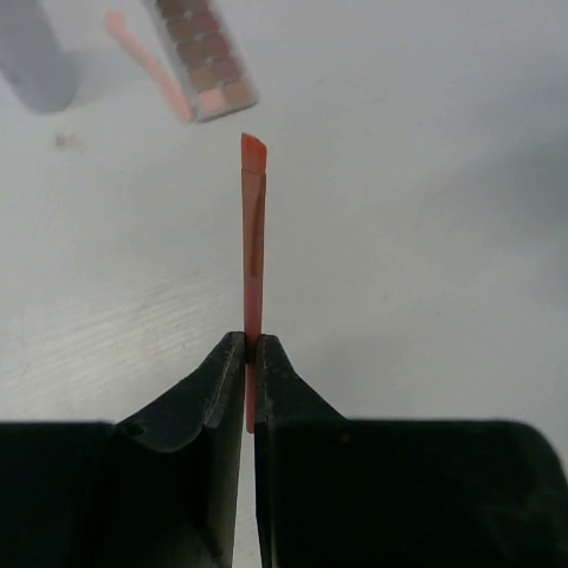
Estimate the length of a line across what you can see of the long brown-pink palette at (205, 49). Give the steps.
Actual size ≈ 4.9 cm
Endpoints: (173, 64), (229, 40)
Size in the image = sqrt((229 - 173)^2 + (64 - 40)^2) = 61 px
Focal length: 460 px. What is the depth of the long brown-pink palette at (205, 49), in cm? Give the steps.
Depth = focal length * actual size / size in the image = 460 * 4.9 / 61 = 37.0 cm
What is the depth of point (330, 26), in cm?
38.1
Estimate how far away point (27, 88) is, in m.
0.302
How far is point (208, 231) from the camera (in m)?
0.337
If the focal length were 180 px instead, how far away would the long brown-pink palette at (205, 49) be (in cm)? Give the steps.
Depth = focal length * actual size / size in the image = 180 * 4.9 / 61 = 14.5 cm
